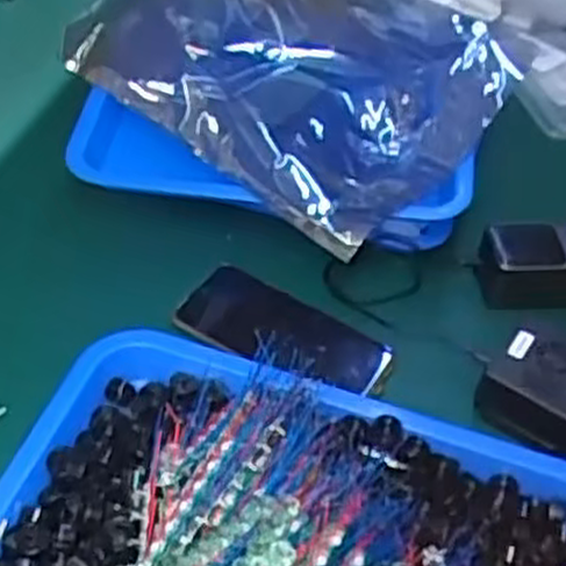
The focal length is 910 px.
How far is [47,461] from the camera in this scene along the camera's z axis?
1.951 feet

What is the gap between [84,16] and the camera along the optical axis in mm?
801

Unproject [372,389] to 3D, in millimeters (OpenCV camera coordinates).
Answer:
(67, 80, 689)

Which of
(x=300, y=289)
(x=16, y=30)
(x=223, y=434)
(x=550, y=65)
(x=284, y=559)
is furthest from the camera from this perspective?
(x=550, y=65)

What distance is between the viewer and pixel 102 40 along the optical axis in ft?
2.67

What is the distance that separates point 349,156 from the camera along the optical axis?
2.463ft

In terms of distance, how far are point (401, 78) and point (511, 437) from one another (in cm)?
30.3

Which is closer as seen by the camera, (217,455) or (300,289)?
(217,455)

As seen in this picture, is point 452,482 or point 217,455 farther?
point 452,482

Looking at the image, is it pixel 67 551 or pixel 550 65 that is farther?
pixel 550 65

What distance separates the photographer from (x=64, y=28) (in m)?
0.80

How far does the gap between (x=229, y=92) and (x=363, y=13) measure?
13.7cm

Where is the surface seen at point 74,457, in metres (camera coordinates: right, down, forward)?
(-0.136, 0.114, 0.595)

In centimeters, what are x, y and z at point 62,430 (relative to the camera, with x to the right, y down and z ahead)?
(-14.9, 9.9, 61.4)

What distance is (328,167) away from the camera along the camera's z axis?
733mm

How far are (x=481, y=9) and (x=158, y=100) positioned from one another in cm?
39.5

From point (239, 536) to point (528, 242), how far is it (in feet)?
1.17

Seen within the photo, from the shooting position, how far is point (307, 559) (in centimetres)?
51.2

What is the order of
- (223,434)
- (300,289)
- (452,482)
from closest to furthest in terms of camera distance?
(223,434) < (452,482) < (300,289)

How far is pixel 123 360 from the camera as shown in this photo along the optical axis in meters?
0.65

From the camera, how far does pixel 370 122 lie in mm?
767

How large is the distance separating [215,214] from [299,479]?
324mm

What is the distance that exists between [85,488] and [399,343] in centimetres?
26.3
